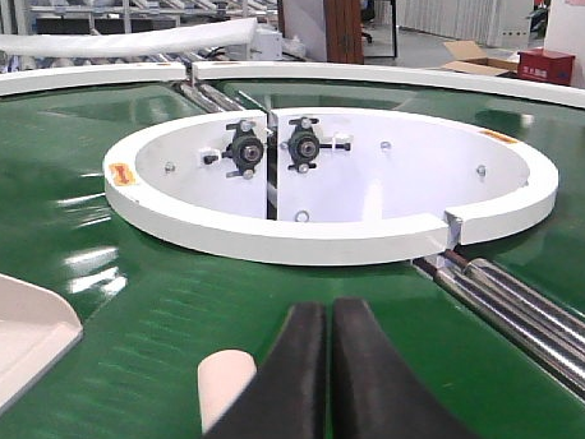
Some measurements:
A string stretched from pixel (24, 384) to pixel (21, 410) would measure 27 mm.
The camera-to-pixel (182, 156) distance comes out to 1029 mm.
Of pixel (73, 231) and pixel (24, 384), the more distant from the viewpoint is pixel (73, 231).
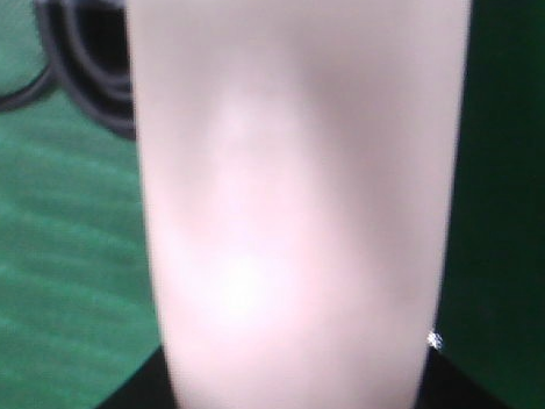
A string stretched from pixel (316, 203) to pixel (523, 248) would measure 101 mm.
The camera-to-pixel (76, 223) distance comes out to 166 mm.
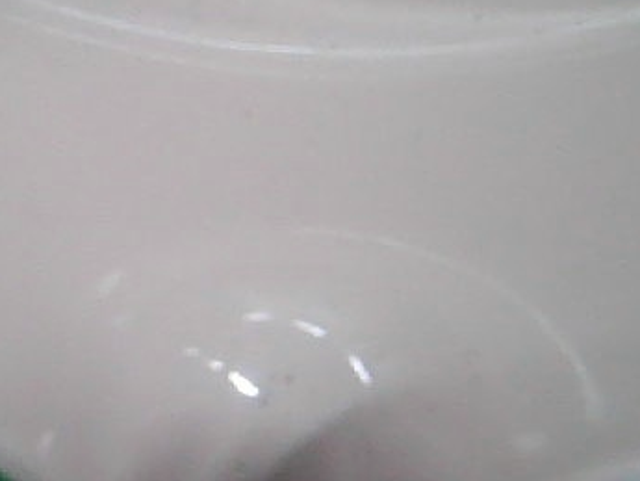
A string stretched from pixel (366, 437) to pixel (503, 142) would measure 45 mm.
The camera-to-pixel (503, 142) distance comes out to 128 mm.
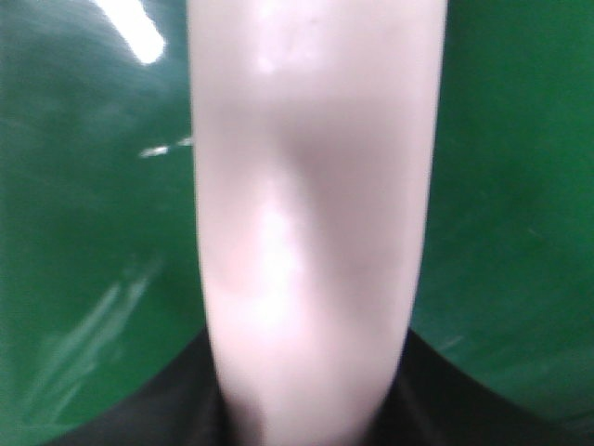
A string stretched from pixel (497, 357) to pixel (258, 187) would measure 165 mm.
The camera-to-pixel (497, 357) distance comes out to 197 mm.
